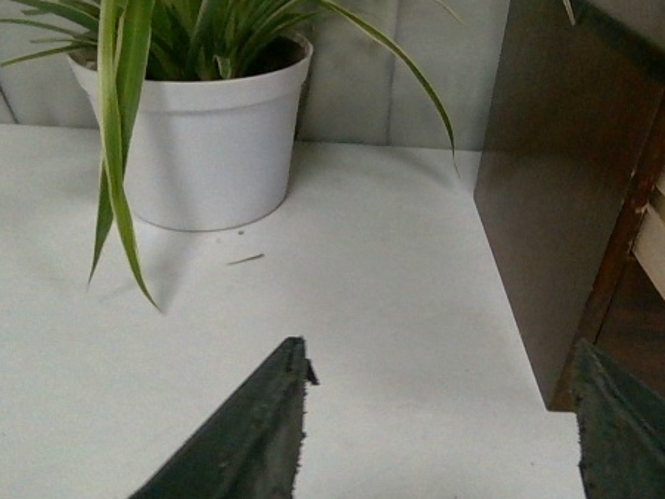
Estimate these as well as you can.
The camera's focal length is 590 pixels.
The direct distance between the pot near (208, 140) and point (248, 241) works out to 9 cm.
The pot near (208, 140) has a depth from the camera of 43 cm.
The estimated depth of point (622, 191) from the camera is 26 cm.
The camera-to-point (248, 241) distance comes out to 48 cm.
